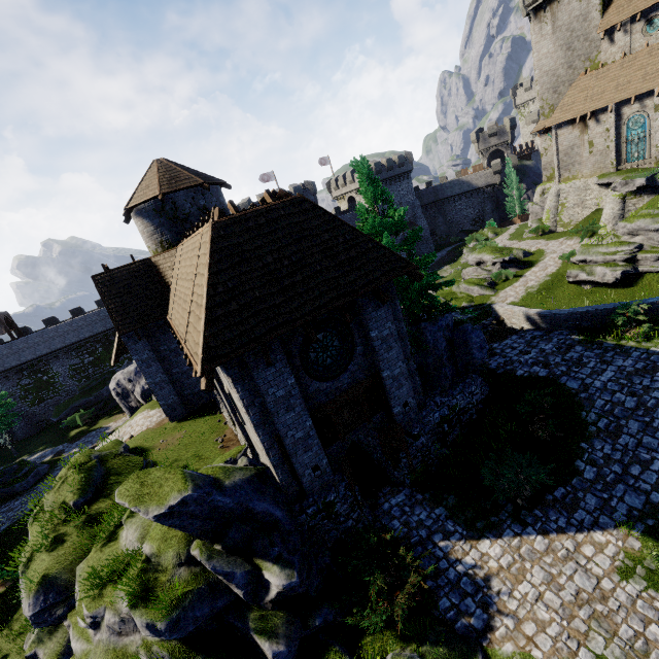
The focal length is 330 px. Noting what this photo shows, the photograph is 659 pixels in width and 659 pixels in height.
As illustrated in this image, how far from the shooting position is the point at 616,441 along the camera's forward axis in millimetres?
10539

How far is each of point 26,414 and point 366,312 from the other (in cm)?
4770

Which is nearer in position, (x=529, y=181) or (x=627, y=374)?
(x=627, y=374)

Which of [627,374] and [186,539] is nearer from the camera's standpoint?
[186,539]

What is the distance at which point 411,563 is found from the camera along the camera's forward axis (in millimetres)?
8773

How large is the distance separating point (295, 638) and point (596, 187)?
4086 cm

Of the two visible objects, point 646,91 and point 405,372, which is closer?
point 405,372

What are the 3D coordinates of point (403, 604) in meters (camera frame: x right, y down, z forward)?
(1.78, 6.68, 7.99)

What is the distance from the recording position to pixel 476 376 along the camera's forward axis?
43.9ft

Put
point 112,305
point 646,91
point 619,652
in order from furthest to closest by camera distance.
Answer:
point 646,91, point 112,305, point 619,652

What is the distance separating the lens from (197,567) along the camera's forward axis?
8844mm

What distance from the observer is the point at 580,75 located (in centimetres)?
3100

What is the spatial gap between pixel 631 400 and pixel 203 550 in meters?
14.1

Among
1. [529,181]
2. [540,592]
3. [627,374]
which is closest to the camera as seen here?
[540,592]

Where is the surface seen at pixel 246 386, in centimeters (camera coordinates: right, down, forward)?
(-223, 154, 887)

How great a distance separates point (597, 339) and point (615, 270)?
33.7 ft

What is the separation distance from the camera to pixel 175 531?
31.4ft

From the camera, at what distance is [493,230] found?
156ft

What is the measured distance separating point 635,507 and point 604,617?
314cm

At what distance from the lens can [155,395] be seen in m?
18.7

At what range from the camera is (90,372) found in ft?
135

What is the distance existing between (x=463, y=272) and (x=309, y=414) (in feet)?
88.4

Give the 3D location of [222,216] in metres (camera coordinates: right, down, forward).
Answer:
(-3.12, -3.30, 9.64)
